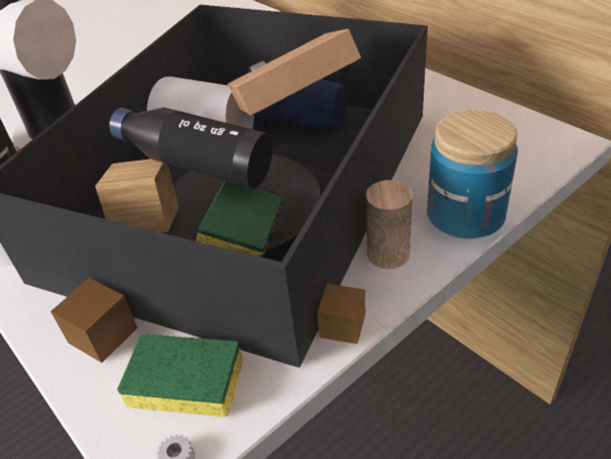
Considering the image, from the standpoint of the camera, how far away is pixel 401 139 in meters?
0.687

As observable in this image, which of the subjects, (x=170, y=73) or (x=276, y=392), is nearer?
(x=276, y=392)

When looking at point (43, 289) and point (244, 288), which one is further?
point (43, 289)

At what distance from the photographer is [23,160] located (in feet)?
1.872

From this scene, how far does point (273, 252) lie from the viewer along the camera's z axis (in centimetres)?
60.9

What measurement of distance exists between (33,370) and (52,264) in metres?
0.095

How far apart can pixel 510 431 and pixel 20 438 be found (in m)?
0.913

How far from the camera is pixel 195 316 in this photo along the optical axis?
1.708 ft

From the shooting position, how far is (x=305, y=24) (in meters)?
0.747

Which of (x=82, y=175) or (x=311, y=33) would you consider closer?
(x=82, y=175)

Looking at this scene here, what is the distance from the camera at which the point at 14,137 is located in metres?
0.750

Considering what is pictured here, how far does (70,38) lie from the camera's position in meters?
0.689

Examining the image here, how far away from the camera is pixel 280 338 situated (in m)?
0.491

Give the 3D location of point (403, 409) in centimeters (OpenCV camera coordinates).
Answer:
(18.3, 33.6, 114.2)

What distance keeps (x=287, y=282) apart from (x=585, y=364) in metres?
0.952

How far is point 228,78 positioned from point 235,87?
0.837 feet

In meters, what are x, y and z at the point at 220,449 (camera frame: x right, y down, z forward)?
(-0.064, 0.166, 0.461)
